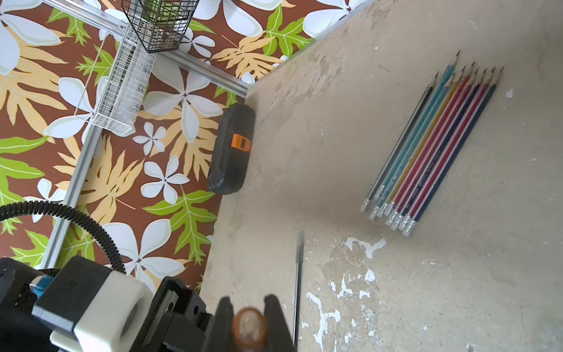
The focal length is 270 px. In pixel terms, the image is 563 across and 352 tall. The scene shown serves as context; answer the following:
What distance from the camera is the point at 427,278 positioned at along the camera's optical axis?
309 mm

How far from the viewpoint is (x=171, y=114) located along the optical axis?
81.7 centimetres

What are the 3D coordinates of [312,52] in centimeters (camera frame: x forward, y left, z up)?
(61.5, -6.7, 26.6)

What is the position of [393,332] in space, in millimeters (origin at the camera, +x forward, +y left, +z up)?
(323, -120, -159)

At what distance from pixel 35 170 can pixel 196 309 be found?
0.698m

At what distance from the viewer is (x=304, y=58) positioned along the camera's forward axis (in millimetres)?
638

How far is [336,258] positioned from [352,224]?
53 millimetres

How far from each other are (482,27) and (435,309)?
289 mm

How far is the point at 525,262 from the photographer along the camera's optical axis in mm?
253

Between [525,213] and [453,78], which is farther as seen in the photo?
[453,78]

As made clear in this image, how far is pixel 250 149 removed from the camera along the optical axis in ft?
2.468

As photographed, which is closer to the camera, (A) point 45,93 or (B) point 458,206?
(B) point 458,206

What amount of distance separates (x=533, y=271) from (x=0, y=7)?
1090 mm

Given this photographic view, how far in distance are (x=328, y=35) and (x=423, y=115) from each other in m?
0.314

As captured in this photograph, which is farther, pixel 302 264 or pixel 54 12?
pixel 54 12

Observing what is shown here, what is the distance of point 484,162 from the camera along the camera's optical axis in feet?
0.960

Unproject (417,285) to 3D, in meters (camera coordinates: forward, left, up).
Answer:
(0.315, -0.141, -0.108)

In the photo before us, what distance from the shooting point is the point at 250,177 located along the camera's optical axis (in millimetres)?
710

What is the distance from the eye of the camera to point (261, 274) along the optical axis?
55.8cm

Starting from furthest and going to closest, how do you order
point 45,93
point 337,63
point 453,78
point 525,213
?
point 45,93 > point 337,63 > point 453,78 > point 525,213

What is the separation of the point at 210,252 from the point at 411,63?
68.5 cm

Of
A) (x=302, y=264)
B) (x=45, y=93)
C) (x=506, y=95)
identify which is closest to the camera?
(x=506, y=95)

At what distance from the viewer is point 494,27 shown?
316 millimetres
